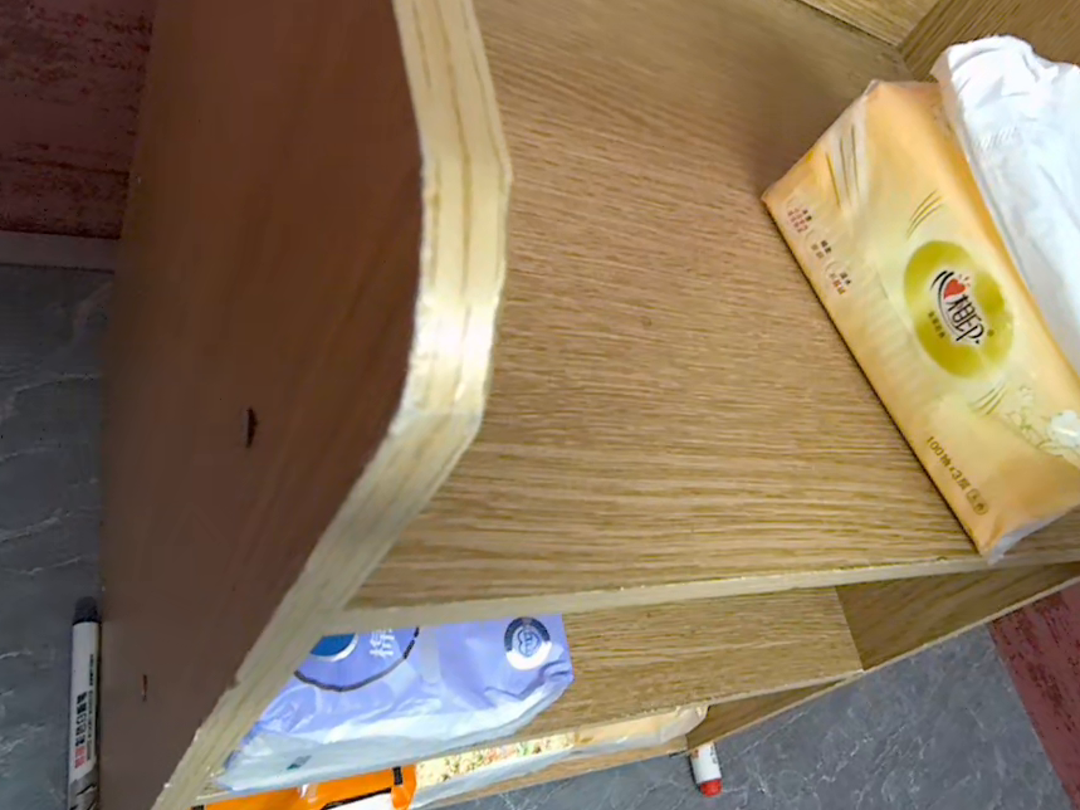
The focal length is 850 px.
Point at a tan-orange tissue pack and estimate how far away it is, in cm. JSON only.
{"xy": [881, 213], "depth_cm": 25.4}
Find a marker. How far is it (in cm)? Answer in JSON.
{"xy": [86, 732], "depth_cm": 37.5}
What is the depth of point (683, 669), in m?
0.360
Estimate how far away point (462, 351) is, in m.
0.092
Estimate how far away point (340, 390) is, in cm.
11.0
